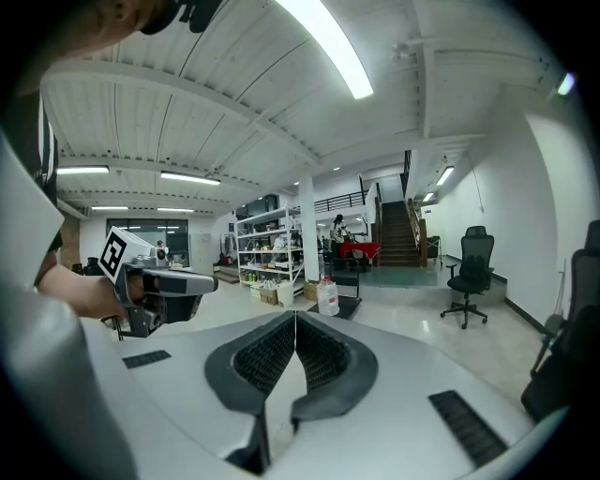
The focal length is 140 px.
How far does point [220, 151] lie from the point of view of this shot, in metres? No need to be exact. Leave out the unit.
2.1
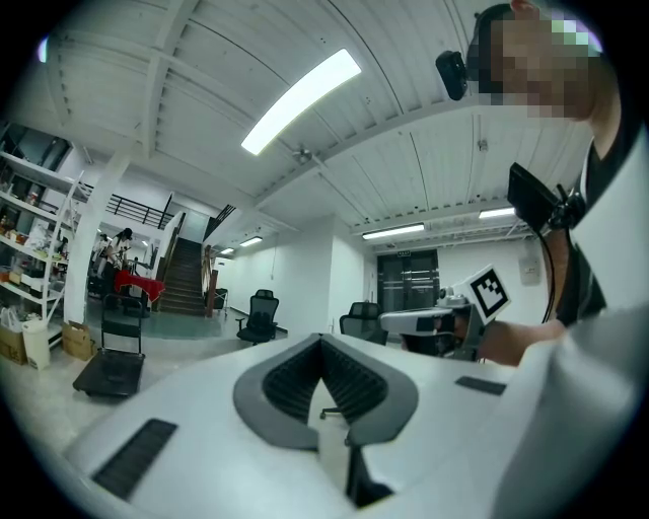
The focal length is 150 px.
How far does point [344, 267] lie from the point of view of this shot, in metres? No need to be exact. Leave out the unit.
3.2
